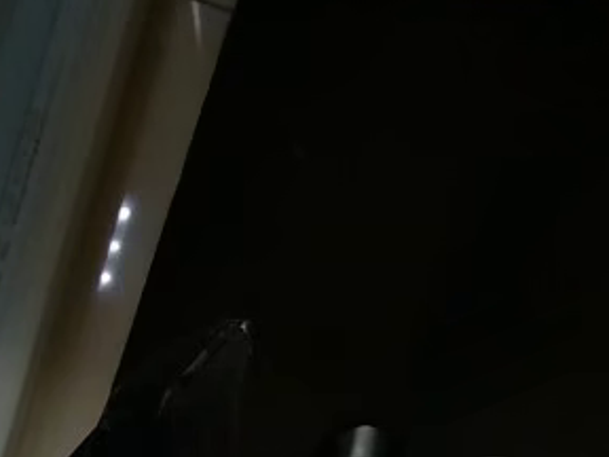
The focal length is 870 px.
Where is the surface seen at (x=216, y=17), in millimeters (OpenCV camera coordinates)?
(-61, -152, 649)

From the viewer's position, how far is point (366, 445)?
2.078 feet

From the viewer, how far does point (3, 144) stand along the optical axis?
0.415 meters

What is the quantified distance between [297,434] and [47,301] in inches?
7.85

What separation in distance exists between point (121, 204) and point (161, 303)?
75mm

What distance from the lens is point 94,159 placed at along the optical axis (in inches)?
23.65

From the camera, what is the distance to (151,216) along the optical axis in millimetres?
639

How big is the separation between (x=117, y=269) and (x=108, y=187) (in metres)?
0.058

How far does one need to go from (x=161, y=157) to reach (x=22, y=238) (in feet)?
0.593

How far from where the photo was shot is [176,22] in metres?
0.644

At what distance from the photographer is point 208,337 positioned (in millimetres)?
100

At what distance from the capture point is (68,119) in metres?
0.506

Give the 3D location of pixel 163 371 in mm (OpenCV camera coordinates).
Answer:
(-14, 15, 91)

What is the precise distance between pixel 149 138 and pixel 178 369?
562 millimetres

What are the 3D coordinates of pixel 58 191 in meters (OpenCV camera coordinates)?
(-0.138, -0.020, 0.524)

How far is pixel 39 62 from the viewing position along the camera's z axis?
431mm

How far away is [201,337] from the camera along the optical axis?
10.0 cm
